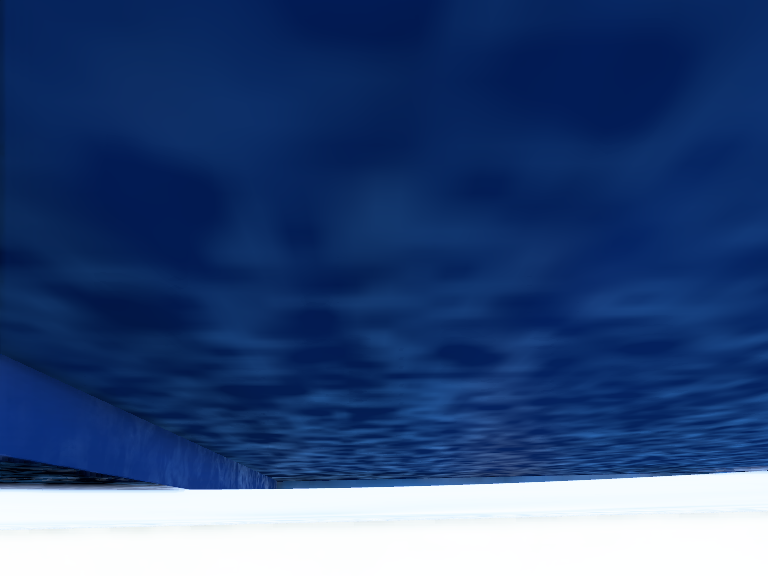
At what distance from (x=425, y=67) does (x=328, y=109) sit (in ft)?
0.11

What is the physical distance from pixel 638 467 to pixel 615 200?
1475 millimetres

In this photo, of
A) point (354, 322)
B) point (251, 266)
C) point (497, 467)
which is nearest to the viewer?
point (251, 266)

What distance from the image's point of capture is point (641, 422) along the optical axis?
29.16 inches

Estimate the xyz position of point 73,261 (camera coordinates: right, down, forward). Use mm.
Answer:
(-155, -13, 256)

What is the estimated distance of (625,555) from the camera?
1541mm

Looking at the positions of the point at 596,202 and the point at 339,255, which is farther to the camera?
the point at 339,255

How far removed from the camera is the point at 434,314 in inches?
13.10

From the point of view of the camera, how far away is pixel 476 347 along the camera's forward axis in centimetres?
39.9

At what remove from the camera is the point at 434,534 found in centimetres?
154.8

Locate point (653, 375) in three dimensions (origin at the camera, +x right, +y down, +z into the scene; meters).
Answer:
(0.258, 0.084, 0.492)

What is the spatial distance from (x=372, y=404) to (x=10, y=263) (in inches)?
15.69

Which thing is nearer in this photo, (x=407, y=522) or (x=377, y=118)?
(x=377, y=118)

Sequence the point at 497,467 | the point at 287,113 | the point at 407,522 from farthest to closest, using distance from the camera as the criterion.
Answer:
the point at 407,522
the point at 497,467
the point at 287,113

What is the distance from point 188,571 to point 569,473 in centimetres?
116.9

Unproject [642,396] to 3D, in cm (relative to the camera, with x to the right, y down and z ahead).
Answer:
(29.1, 12.2, 57.8)

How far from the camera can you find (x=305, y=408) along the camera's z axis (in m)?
0.60

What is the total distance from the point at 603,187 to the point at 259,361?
0.992 feet

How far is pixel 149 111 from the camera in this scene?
0.17 meters

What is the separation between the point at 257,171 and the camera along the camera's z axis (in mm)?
194

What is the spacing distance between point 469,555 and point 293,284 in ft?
4.94

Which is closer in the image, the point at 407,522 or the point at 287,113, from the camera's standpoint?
the point at 287,113

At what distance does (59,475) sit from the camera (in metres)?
0.54
